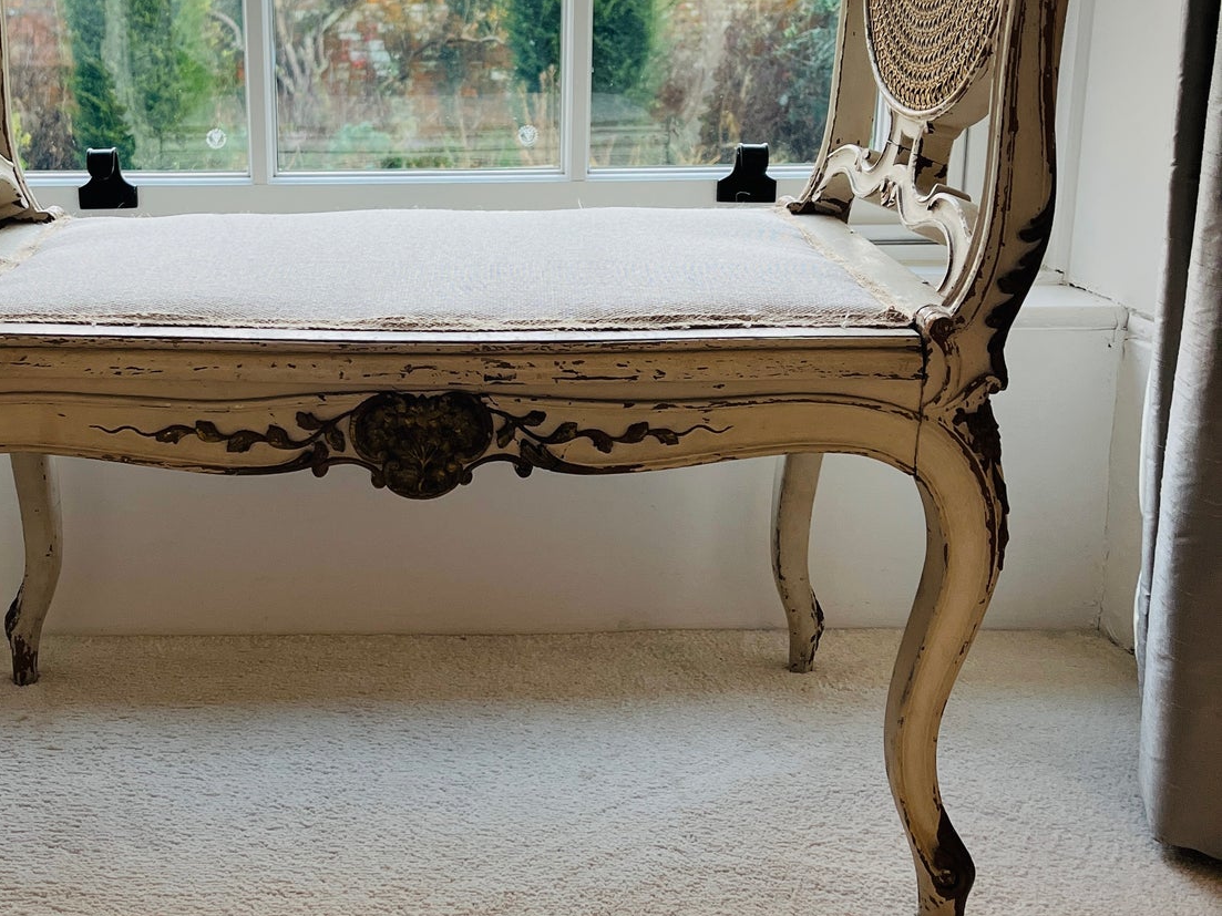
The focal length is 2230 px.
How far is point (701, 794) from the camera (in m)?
1.611
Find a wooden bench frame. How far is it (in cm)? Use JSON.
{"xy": [449, 383], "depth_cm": 137.4}
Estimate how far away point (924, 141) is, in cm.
148.7
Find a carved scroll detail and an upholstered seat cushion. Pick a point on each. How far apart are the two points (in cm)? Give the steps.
Carved scroll detail: pixel (425, 440), depth ~ 138.8 cm
Upholstered seat cushion: pixel (430, 271), depth ~ 145.7 cm
Offset across the image ~ 10.6 cm
Depth offset = 145.7 - 138.8 = 6.9 cm
Distance = sqrt(offset across the image**2 + depth offset**2) = sqrt(10.6**2 + 6.9**2) = 12.6 cm
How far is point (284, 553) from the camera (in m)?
1.862
